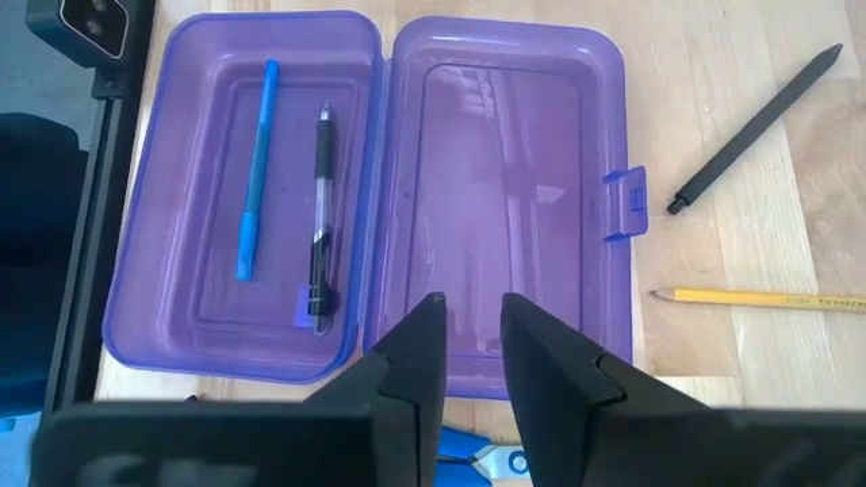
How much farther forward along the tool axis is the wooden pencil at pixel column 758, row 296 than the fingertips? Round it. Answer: about 0.11 m
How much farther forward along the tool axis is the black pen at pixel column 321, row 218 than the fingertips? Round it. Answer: about 0.16 m
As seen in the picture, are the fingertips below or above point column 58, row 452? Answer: above
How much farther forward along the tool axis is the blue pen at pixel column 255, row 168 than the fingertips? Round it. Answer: about 0.18 m
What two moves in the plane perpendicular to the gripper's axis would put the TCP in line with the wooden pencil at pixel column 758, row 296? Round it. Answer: right: 0.17 m, down: 0.05 m
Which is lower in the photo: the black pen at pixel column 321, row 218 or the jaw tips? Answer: the jaw tips
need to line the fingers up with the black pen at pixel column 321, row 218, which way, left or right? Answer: left
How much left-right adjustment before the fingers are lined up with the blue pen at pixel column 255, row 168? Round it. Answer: left: 0.12 m
